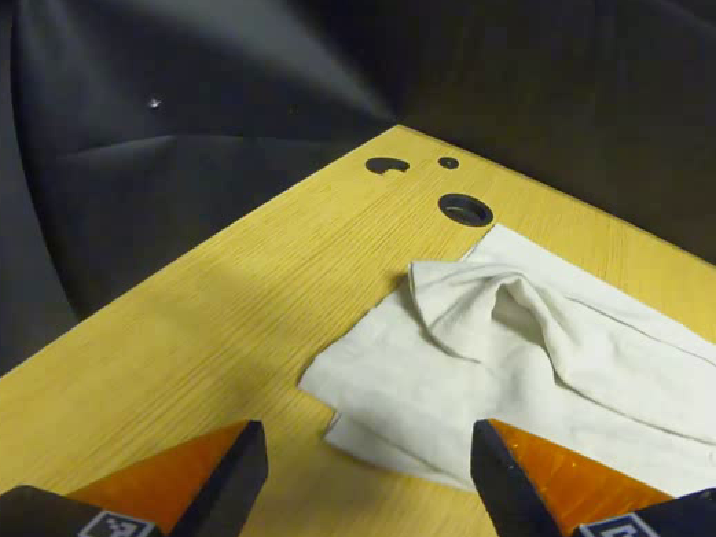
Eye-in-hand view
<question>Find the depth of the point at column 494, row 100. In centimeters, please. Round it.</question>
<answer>~42cm</answer>
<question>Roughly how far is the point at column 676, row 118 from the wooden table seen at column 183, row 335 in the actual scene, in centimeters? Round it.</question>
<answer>~46cm</answer>
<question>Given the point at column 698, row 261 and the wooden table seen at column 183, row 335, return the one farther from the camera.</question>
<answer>The point at column 698, row 261</answer>
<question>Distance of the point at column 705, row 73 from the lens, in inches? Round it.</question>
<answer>~10in</answer>
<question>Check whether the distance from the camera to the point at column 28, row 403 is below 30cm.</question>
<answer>Yes</answer>
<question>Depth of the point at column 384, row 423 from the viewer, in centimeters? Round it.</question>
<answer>~22cm</answer>
